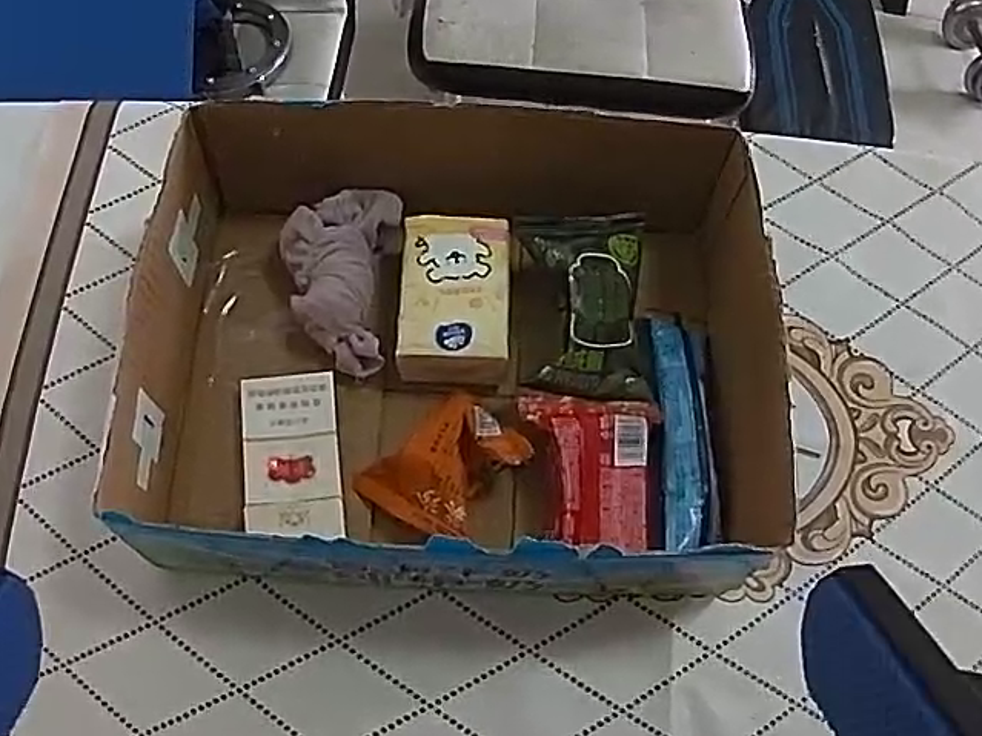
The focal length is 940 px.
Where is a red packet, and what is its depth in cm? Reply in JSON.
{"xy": [601, 467], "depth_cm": 49.9}
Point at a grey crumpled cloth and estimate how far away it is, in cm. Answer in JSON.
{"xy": [337, 271], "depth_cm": 55.2}
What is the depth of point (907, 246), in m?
0.62
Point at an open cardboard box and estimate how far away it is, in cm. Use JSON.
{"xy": [744, 251], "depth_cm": 51.5}
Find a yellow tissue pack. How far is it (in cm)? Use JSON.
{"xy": [454, 298], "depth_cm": 54.5}
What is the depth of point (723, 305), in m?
0.55
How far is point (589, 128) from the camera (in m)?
0.54
